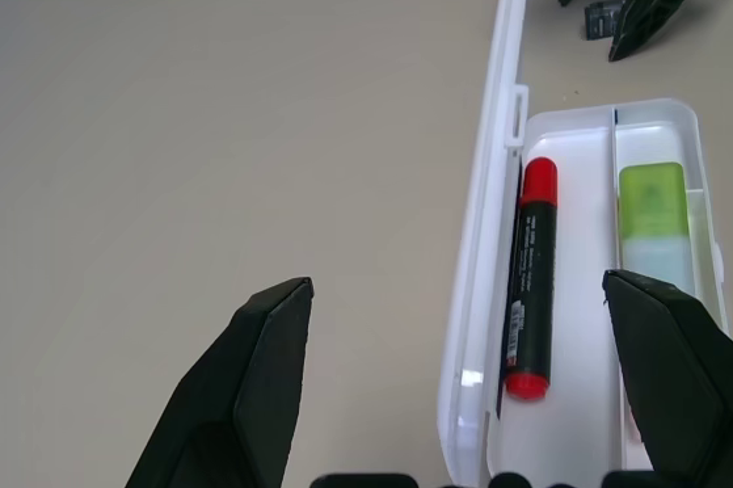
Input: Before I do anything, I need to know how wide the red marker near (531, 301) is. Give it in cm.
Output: Best guess: 1.7 cm.
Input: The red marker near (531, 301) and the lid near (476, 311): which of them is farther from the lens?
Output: The red marker is further away.
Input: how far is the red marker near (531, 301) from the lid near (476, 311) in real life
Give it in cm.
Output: It's about 8.9 cm.
